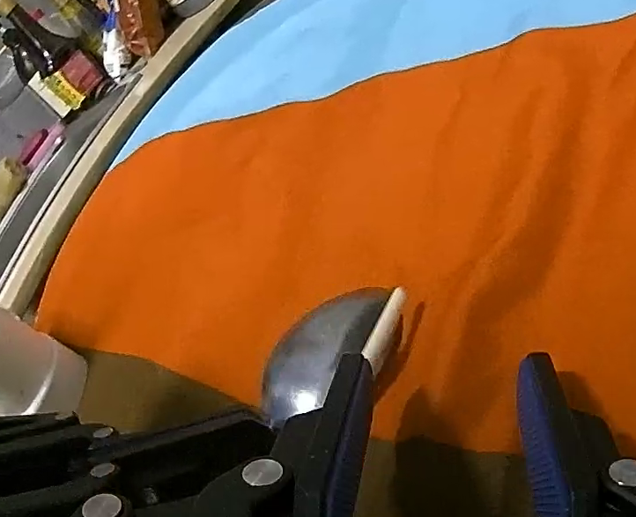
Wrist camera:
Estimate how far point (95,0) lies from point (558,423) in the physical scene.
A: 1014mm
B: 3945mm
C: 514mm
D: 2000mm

A: 1014mm

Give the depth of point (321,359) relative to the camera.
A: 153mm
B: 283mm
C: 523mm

A: 153mm

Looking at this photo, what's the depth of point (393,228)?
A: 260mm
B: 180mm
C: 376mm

B: 180mm

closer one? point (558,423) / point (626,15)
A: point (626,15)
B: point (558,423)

B: point (558,423)

